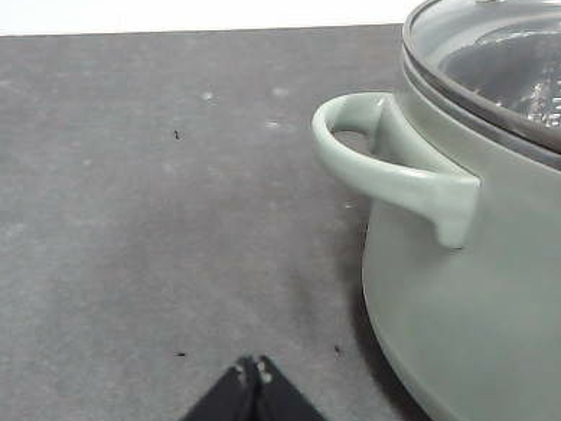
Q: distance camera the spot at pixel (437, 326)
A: 0.228 meters.
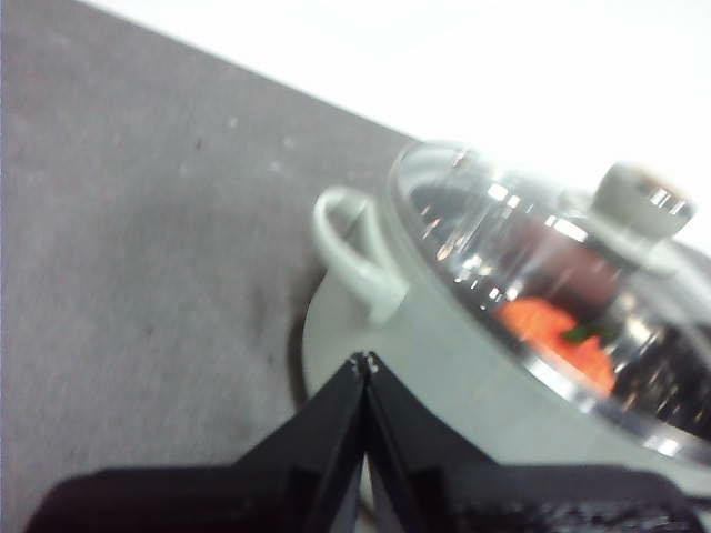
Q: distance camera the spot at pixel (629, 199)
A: 0.249 meters.
